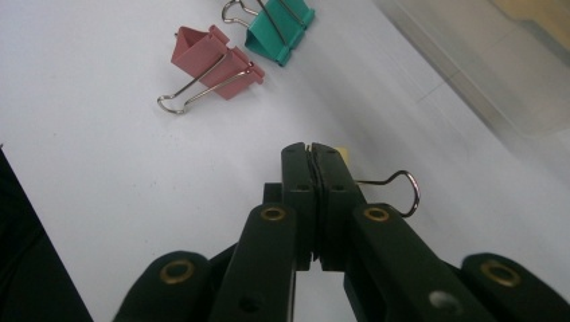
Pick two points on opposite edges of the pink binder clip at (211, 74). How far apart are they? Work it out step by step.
Physical size ≈ 4.0 cm
Opposite edges: (174, 63), (247, 85)
Size in the image = √((247 − 174)² + (85 − 63)²) = 76 px
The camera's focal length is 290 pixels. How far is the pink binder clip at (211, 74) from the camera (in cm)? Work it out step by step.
Depth = focal length × physical size / size in the image = 290 × 4.0 / 76 = 15.3 cm
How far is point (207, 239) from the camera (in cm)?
15.4
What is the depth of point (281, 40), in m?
0.17
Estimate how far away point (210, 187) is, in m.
0.16
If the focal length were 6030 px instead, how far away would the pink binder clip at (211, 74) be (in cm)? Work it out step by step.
Depth = focal length × physical size / size in the image = 6030 × 4.0 / 76 = 317.4 cm
